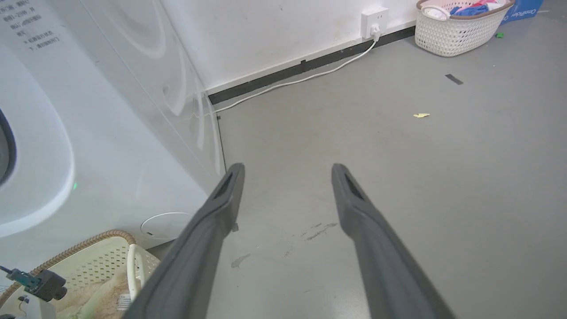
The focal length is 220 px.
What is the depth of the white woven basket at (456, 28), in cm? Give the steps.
Actual span ≈ 28.6 cm
Endpoints: (415, 28), (497, 28)
Apparent span = 497 - 415 = 82 px
Depth = focal length · actual span / apparent span = 220 · 28.6 / 82 = 76.7 cm
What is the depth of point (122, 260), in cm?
48.2
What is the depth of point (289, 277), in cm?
47.5
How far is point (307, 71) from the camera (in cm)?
91.5
